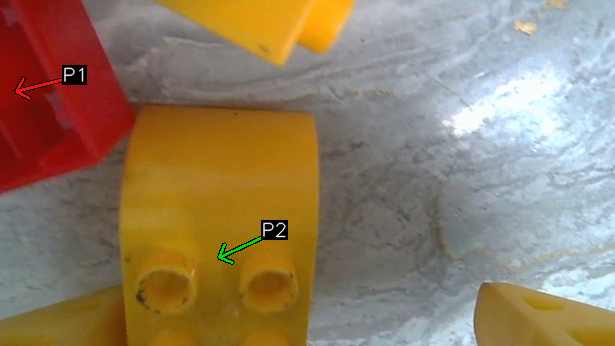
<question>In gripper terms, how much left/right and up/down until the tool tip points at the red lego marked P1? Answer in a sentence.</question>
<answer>Move the gripper 41 mm to the left and 53 mm up.</answer>
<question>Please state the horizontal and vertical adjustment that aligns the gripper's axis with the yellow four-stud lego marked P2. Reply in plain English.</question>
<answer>15 mm to the left and 25 mm up to line up with the yellow four-stud lego marked P2.</answer>
